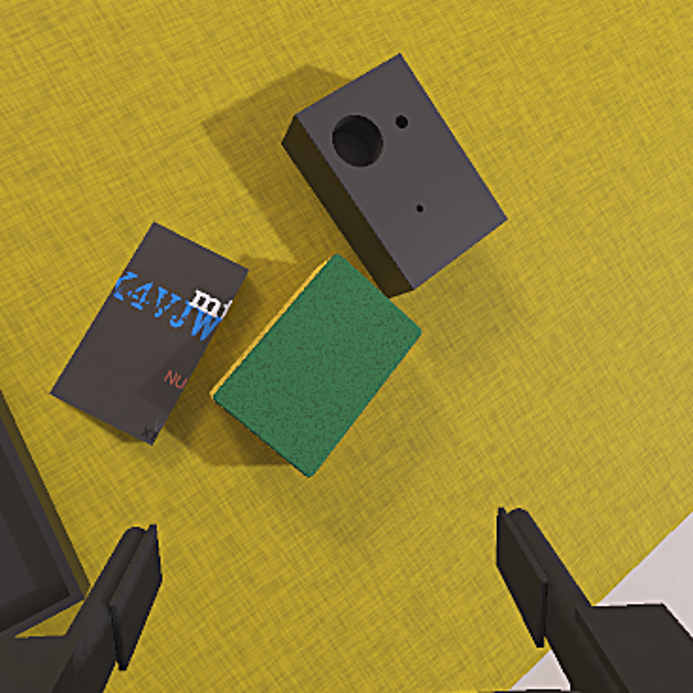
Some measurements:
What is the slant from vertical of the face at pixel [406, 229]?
Around 90 degrees

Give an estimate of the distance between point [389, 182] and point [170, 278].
Around 12.9 cm

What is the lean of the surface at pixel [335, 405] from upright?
Around 90 degrees

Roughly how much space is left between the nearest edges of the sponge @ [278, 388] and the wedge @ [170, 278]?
Around 1.3 cm

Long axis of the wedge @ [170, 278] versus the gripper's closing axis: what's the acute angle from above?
Around 60 degrees

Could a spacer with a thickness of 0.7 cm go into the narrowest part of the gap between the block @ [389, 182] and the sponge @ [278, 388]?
Yes

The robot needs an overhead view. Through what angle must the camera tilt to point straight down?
Around 17 degrees

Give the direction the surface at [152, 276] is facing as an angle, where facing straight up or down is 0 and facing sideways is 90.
Around 12 degrees

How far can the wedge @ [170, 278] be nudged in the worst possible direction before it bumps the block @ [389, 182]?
Around 6.1 cm

